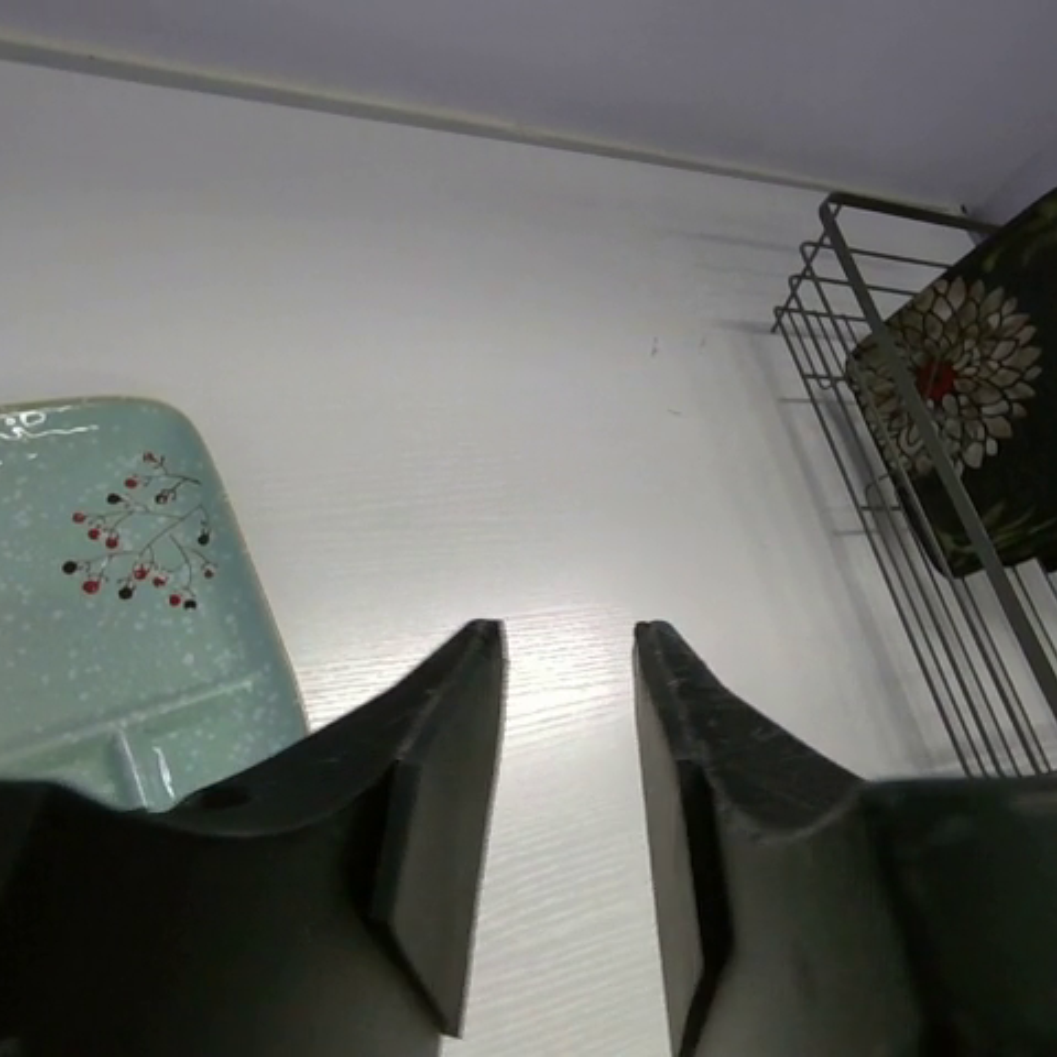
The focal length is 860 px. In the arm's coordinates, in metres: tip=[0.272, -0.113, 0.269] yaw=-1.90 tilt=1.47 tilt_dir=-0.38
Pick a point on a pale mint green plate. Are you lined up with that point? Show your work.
Pale mint green plate: at (84, 639)
Going straight down, the gripper lands at: (328, 890)
Offset right in the picture ~ -0.110 m
Offset up in the picture ~ 0.084 m
Picture right, in the arm's axes = (cos(yaw), sin(yaw)) = (cos(-1.90), sin(-1.90)) = (-0.323, -0.946)
Picture up, in the arm's axes = (-sin(yaw), cos(yaw)) = (0.946, -0.323)
Move = offset right * picture right + offset up * picture up = -0.110 * (-0.323, -0.946) + 0.084 * (0.946, -0.323) = (0.115, 0.077) m
Target = tip + move = (0.272, -0.113) + (0.115, 0.077) = (0.387, -0.036) m
Distance to move = sqrt(0.115**2 + 0.077**2) = 0.138 m
Lined up (within 0.02 m)? 0.138 >= 0.02, so no
